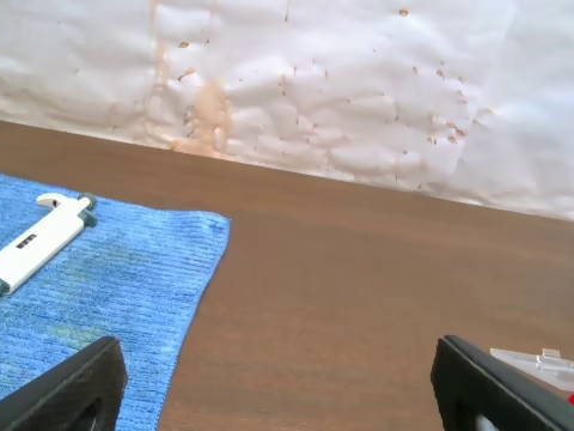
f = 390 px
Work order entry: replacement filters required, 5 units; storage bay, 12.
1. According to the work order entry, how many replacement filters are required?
The work order entry requires 5 units of replacement filters.
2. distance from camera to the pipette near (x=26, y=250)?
About 316 mm.
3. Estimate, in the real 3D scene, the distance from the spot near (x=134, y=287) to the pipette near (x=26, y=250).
About 94 mm.
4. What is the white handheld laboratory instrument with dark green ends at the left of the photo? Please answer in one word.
Pipette
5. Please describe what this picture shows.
The picture shows a brown tabletop with a white handheld device on a blue cloth at the left, a clear plastic object partly visible at the right, a stained white sheet behind, and two dark gripper fingers at the bottom edge.
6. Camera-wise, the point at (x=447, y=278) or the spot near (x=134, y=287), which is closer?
The spot near (x=134, y=287).
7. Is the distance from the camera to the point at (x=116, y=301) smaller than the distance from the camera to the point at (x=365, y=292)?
Yes.
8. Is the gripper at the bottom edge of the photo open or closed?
The gripper is open.
